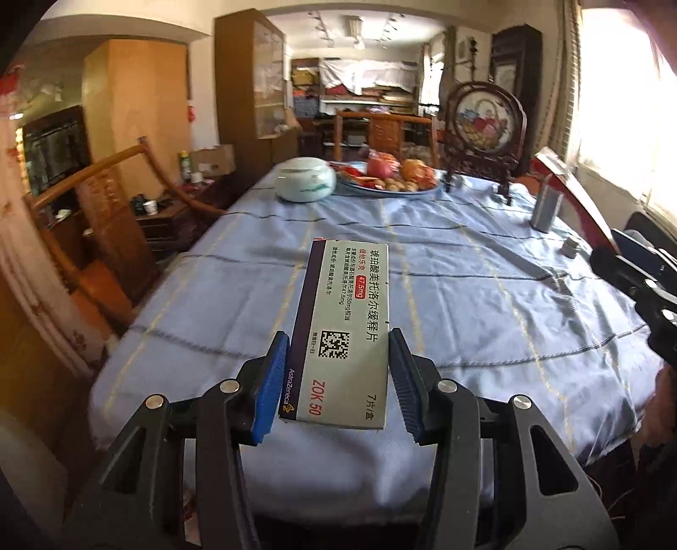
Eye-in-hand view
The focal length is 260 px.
**Question:** Estimate the distance that separates the white lidded jar at (305, 178) and the blue cloth at (444, 262).
A) 6 cm
B) 11 cm
C) 34 cm
D) 19 cm
**Answer:** C)

**Question:** What's the actual width across the white lidded jar?
A) 14 cm
B) 44 cm
C) 25 cm
**Answer:** A)

